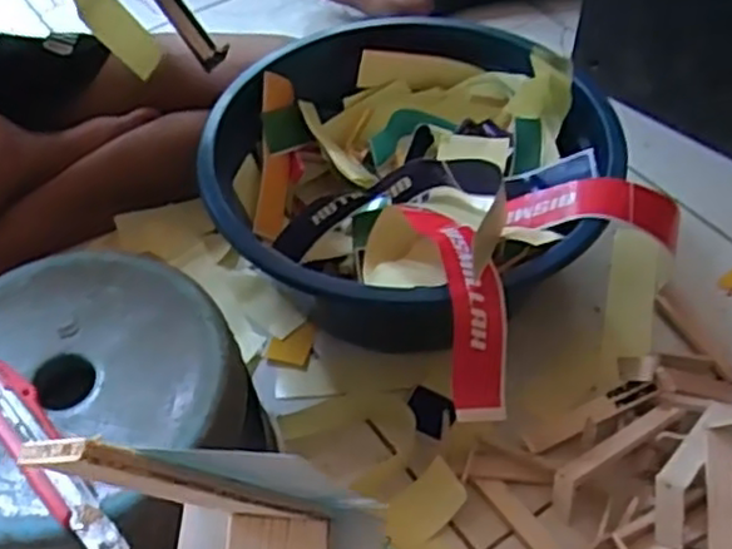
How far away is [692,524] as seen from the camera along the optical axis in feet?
1.877

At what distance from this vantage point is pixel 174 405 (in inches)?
20.45

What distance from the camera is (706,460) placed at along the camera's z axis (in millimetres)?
571

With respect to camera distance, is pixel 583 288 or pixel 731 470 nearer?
pixel 731 470

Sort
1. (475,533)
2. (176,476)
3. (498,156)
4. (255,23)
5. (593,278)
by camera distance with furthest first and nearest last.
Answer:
1. (255,23)
2. (593,278)
3. (498,156)
4. (475,533)
5. (176,476)

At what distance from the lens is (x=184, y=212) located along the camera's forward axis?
827mm

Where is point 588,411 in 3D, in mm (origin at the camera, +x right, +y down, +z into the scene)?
(178, 110, 658)

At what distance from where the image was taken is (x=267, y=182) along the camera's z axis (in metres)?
0.758

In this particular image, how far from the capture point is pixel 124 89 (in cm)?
82.9

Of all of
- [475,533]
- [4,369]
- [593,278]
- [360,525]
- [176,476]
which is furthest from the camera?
[593,278]

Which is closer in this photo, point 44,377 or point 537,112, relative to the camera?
point 44,377

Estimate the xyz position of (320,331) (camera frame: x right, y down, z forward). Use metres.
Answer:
(-0.042, 0.052, 0.738)

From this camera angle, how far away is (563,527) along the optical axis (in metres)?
0.624

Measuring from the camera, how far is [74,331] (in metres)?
0.558

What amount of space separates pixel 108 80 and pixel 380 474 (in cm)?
48.7

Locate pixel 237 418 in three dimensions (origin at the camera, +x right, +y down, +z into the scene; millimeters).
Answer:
(-85, 95, 537)

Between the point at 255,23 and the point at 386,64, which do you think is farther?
the point at 255,23

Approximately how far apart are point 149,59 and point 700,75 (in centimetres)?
54.9

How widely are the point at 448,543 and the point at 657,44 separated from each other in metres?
0.546

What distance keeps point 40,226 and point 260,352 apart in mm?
251

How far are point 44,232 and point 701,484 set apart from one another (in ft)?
1.982

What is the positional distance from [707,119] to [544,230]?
30.5 centimetres

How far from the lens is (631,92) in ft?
2.918
